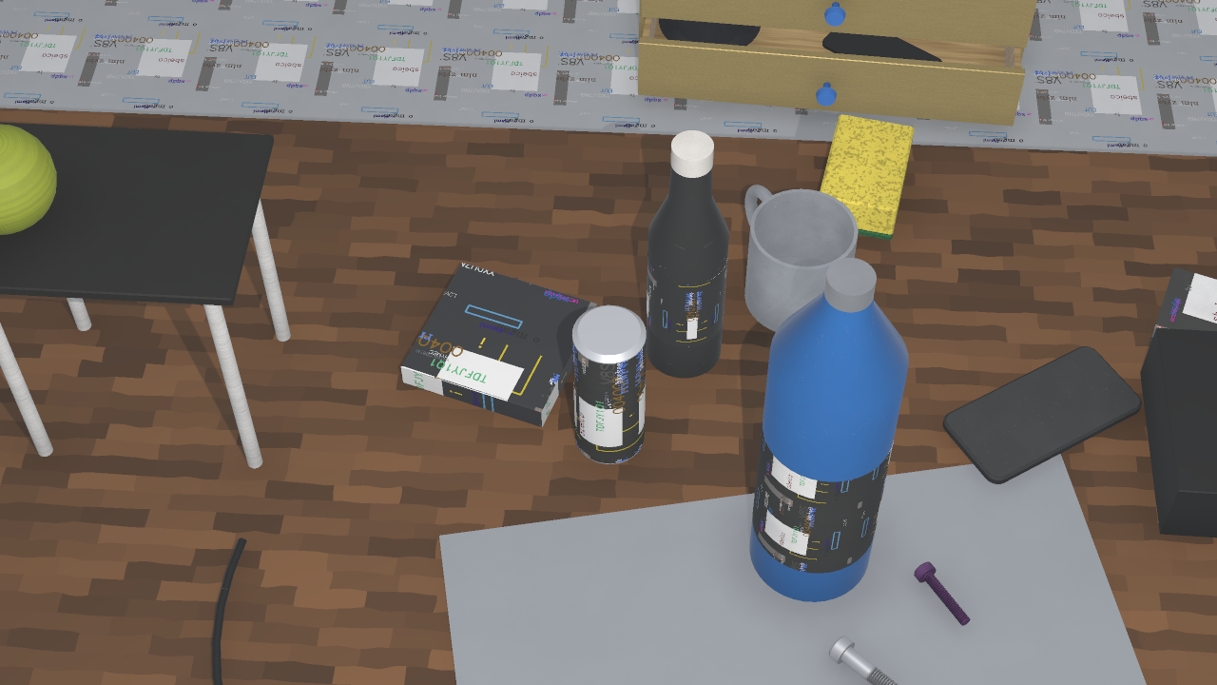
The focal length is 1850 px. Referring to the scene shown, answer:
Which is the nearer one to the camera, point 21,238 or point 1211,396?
point 21,238

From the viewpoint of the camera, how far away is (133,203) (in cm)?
128.6

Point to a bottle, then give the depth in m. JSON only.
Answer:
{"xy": [826, 438], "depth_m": 1.173}

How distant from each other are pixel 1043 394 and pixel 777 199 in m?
0.257

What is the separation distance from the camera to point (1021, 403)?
1.431 meters

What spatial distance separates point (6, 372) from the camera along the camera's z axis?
1333 mm

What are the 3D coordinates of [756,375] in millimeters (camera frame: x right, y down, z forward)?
(117, 26, 1462)

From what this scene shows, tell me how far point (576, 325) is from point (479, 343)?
153mm

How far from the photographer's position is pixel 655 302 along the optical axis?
4.608ft

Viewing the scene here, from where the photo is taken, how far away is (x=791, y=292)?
1.445m

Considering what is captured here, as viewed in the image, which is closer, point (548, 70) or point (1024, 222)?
point (1024, 222)

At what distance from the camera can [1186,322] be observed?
4.897 ft

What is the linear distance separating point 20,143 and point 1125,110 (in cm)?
170.9

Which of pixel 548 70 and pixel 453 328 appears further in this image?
pixel 548 70

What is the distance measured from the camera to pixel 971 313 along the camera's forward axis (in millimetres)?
1500

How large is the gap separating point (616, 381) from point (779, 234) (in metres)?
0.254

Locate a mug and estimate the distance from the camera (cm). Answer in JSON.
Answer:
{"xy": [794, 241], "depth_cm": 151.8}

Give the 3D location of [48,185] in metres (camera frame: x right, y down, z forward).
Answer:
(-0.376, -0.106, 1.243)

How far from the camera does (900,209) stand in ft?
5.150
